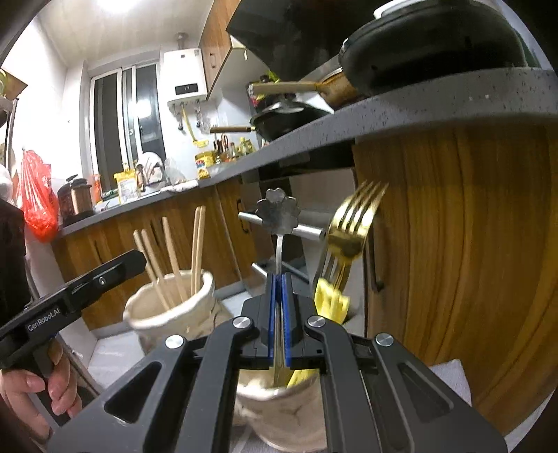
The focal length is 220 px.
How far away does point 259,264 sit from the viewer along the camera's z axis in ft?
2.817

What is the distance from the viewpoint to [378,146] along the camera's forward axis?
0.252 metres

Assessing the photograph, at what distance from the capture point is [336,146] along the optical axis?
0.377 metres

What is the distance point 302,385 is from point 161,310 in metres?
0.142

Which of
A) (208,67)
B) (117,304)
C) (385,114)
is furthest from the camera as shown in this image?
(208,67)

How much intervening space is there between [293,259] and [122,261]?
51.3 cm

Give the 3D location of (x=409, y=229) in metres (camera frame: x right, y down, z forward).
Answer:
(0.178, 0.000, 0.248)

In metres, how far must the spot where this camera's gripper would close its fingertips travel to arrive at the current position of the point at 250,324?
0.053

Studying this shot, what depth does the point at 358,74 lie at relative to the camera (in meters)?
0.201

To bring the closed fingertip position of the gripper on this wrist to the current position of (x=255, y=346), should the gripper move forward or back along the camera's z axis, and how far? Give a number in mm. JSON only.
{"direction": "back", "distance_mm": 58}

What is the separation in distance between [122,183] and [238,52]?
4.176ft

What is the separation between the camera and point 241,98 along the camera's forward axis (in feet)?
4.925

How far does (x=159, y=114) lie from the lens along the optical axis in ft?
5.119

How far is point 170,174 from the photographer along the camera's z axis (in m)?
1.483

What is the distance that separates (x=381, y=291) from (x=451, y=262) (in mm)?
148

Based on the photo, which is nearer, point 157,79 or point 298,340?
point 298,340

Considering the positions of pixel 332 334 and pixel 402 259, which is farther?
pixel 402 259

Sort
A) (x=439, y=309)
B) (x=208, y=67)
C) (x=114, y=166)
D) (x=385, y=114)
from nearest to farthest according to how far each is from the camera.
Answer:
1. (x=385, y=114)
2. (x=439, y=309)
3. (x=208, y=67)
4. (x=114, y=166)

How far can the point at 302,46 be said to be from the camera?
2.484 feet

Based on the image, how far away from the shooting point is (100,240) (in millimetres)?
945

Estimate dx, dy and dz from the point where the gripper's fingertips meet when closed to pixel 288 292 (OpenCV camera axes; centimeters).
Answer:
(0.5, -0.5, -2.8)

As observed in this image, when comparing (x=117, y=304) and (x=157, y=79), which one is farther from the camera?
(x=157, y=79)

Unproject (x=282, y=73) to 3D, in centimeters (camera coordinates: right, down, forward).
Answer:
(3.6, -88.9, 99.0)

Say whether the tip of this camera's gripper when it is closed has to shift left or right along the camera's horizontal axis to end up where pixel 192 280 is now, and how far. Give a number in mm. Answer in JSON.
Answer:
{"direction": "left", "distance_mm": 71}

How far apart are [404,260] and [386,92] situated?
0.736 feet

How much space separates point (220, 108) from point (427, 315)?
6.077ft

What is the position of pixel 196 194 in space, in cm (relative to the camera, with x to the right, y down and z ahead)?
(-47.1, -20.1, 119.1)
